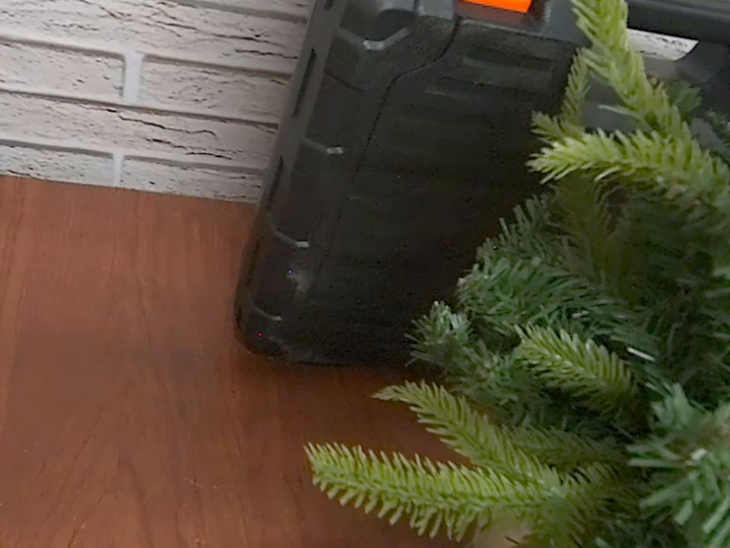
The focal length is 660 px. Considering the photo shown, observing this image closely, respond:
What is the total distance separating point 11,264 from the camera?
18.19 inches

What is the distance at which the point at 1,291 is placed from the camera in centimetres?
44.5

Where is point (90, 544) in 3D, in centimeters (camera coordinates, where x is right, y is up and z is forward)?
(-15.9, -14.6, 36.5)

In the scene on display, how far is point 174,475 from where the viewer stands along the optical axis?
0.41 meters

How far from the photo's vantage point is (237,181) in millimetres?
598

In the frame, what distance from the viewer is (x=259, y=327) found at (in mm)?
454

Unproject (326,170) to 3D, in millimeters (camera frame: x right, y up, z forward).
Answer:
(-24, 52, 360)

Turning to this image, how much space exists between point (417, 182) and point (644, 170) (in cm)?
15.8

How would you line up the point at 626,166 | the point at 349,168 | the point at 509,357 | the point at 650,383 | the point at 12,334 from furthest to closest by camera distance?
the point at 12,334, the point at 349,168, the point at 650,383, the point at 509,357, the point at 626,166

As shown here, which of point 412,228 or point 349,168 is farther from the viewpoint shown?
point 412,228

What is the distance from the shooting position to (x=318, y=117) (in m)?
0.34

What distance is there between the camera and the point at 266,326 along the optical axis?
1.474 feet

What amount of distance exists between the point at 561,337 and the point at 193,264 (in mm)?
311

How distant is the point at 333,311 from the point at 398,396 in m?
0.17

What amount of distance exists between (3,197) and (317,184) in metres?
0.30

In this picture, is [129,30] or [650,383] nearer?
[650,383]

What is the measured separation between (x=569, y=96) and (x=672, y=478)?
7.37 inches

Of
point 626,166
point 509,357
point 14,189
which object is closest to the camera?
point 626,166

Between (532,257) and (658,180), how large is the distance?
10.2 cm

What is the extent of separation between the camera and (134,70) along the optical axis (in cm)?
50.0

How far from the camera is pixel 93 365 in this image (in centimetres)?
43.5

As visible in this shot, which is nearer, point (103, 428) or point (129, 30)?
point (103, 428)

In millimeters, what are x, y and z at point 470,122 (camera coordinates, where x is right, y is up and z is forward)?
(50, 72, 353)
